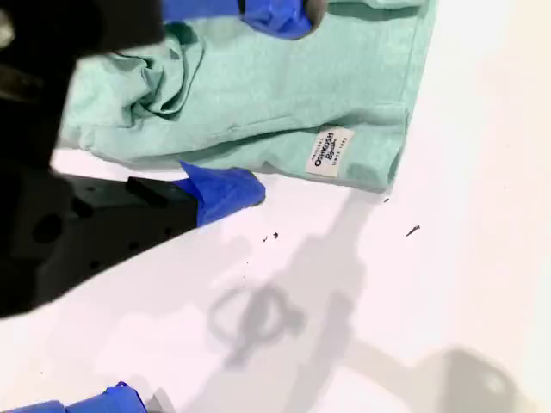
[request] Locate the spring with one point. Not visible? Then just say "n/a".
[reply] n/a
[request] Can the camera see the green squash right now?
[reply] no
